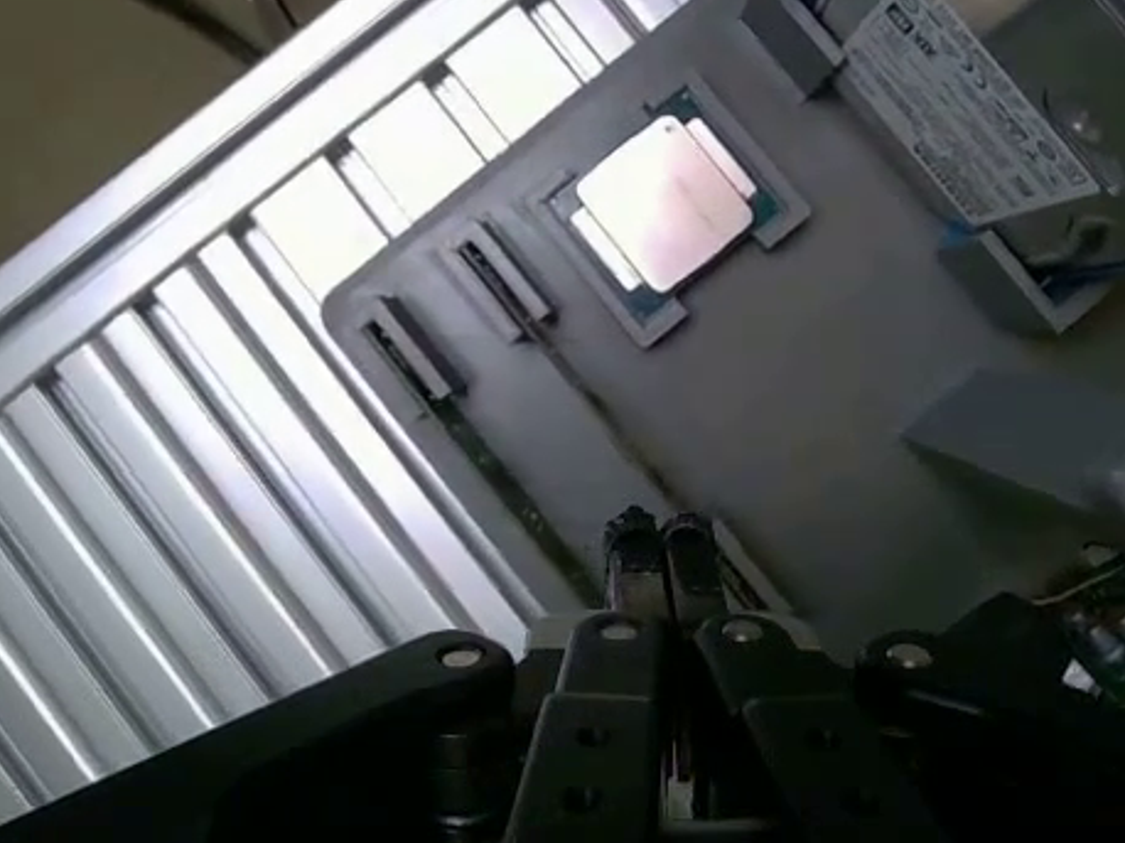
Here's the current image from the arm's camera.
A time-of-flight sensor at the camera times light round trips. Which gives the shorter round trip: the silver processor chip near (666,202) or the silver hard drive near (1064,55)? the silver hard drive
Assuming identical actual sizes, which would cover fewer pixels: the silver hard drive near (1064,55) or the silver processor chip near (666,202)? the silver processor chip
A card covers exactly one half of the image, left or right. Which half must it be if the silver hard drive near (1064,55) is showing? left
Suppose the silver hard drive near (1064,55) stays put and the silver processor chip near (666,202) gets nudged away from it. Seen from the camera, does the silver processor chip near (666,202) slide left or right? left
If you crop this photo a little at a time from the top edge, which of the silver processor chip near (666,202) or the silver hard drive near (1064,55) gets cut off first? the silver hard drive
